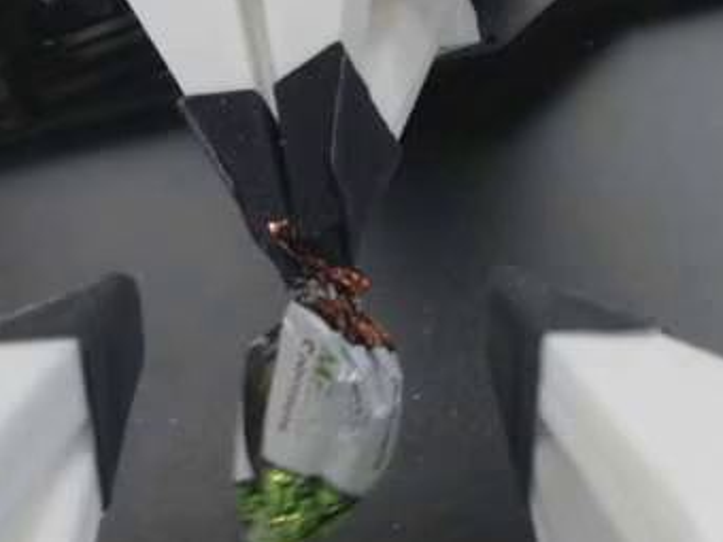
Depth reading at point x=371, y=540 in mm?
It's roughly 411 millimetres from the lens.
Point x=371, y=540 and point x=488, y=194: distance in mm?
Around 164 millimetres, point to point.
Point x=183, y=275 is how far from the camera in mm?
Around 524 millimetres.
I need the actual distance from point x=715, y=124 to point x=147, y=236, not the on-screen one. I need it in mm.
It comes to 227 millimetres.
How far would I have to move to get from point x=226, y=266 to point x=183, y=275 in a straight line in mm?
Around 17 millimetres.
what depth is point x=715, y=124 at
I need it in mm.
Close to 527 millimetres.
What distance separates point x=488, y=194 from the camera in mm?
Its depth is about 523 millimetres.
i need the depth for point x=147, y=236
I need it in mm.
It's 547 millimetres away.
